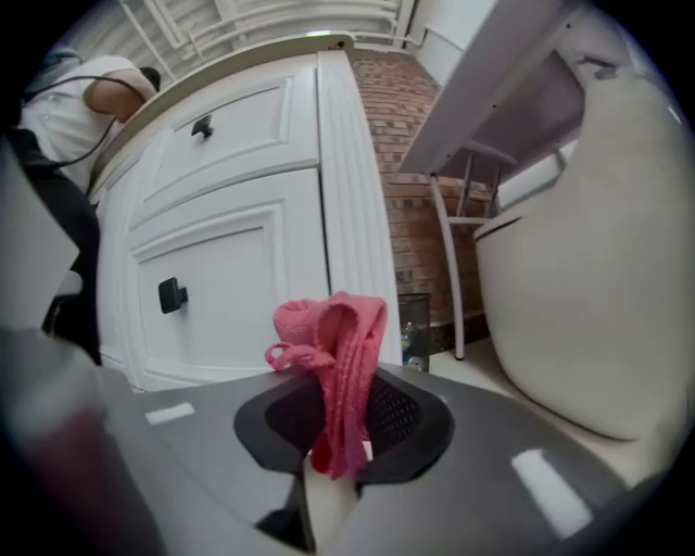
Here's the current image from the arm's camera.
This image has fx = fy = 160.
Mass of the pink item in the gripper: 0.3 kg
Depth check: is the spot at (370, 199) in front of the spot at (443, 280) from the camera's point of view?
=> yes
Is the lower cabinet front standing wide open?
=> No, it's closed.
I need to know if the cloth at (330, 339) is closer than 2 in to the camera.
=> no
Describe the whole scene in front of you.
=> Your gripper is in front of a white cabinet with panelled fronts, holding a pink item. A brick wall and a large pale rounded object are on the right, along with a light-coloured surface on metal legs. Someone in a white top is at the upper left, and white pipes run overhead.
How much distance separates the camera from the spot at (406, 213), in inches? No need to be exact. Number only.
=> 25
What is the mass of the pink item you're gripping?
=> The pink item has a mass of 0.3 kg.
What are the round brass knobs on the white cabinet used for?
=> The knobs are black, not brass.
